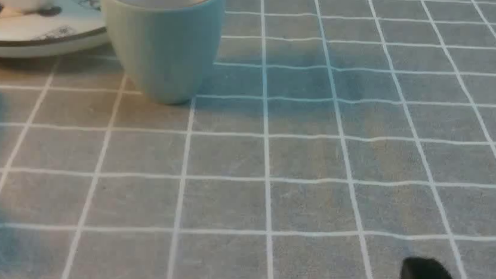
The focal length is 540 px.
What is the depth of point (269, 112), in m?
0.360
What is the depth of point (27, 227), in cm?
27.6
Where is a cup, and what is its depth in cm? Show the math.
Location: (161, 25)
Opposite edges: (108, 34), (222, 23)
Size in pixels = √((222 - 108)² + (34 - 23)²) = 115 px
True size ≈ 6.7 cm
Distance from the camera = focal length × true size / size in pixels = 540 × 6.7 / 115 = 31.5 cm
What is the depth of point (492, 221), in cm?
30.3
